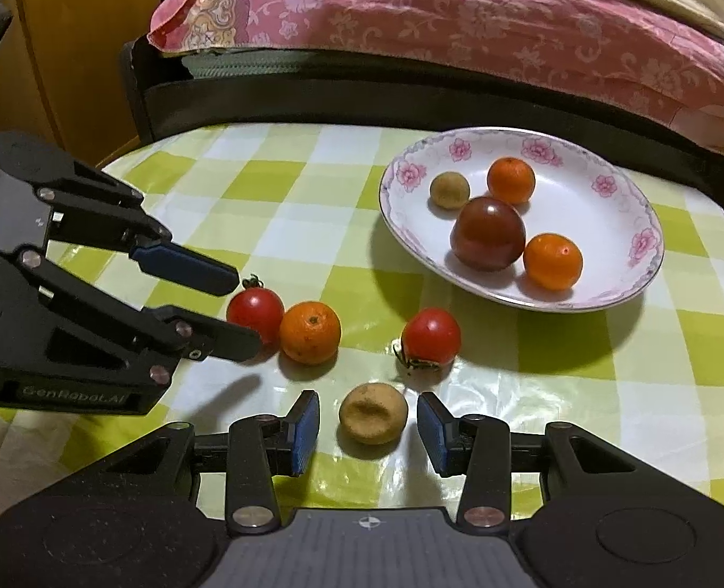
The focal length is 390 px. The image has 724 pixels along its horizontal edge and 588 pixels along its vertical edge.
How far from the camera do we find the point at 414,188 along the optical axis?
25.9 cm

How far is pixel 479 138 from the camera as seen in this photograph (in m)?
0.281

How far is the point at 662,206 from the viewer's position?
0.828 feet

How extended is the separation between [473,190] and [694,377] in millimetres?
195

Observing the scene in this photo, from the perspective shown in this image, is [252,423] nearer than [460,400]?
Yes

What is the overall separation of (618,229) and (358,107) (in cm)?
24.5

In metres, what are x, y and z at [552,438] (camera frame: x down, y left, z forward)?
(0.033, -0.044, 0.080)

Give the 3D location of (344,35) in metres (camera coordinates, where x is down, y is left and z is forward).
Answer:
(-0.231, 0.017, 0.300)

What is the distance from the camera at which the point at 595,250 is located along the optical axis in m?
0.220

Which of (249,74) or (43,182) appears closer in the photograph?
(43,182)

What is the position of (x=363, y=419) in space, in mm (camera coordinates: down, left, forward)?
(50, -1, 151)

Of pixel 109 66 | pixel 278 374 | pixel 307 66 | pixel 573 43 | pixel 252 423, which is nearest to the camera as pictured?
pixel 252 423

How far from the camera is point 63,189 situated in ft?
0.419

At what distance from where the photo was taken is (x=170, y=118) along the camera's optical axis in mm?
403

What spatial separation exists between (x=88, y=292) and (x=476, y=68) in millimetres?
324

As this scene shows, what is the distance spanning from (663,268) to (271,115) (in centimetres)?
37.6

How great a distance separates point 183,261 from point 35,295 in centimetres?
8.3

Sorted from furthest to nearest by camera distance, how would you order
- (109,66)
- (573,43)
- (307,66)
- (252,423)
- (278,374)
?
(109,66) → (307,66) → (573,43) → (278,374) → (252,423)

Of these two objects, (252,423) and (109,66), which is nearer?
(252,423)

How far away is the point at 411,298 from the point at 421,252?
0.030m

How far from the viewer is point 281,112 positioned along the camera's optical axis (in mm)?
364

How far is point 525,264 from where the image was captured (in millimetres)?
203

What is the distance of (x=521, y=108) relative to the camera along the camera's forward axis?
0.946 ft
